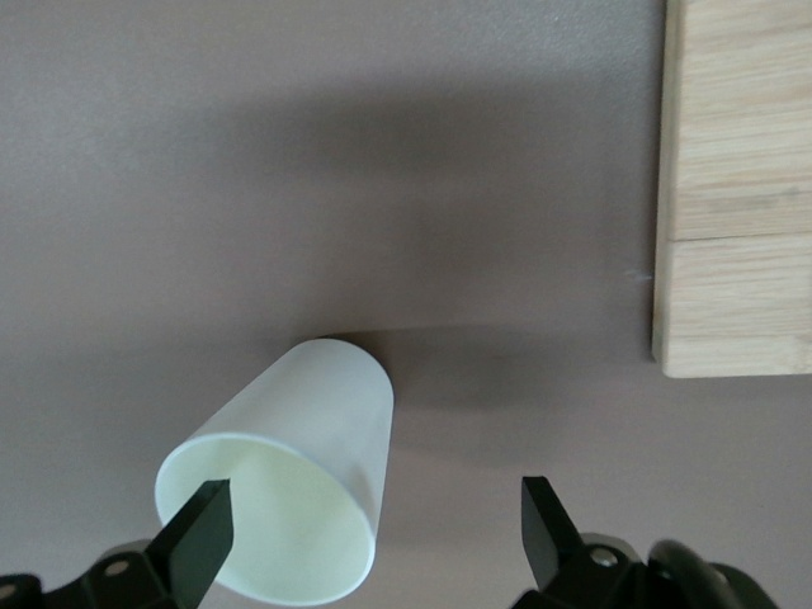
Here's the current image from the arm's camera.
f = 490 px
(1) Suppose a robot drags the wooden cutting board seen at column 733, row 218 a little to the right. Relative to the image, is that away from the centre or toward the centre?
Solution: away from the centre
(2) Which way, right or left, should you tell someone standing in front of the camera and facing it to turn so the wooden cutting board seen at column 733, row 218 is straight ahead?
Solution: left
